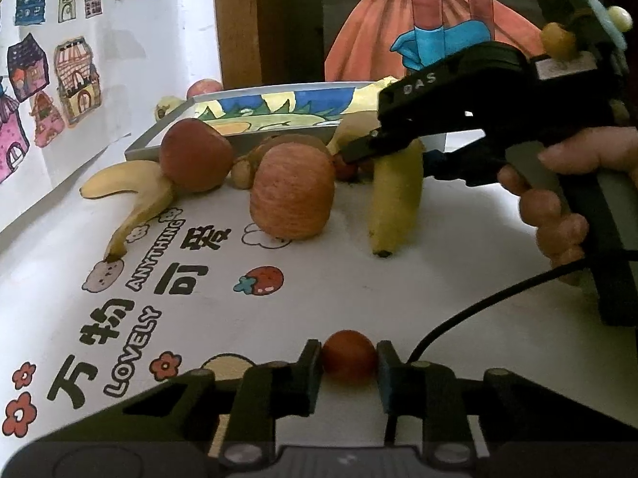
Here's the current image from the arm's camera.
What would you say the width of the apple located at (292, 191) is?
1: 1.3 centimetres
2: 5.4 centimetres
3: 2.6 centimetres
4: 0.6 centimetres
2
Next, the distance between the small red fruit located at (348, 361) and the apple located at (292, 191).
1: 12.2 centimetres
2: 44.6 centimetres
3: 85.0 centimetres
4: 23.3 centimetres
1
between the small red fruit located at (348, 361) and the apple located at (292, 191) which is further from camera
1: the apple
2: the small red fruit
1
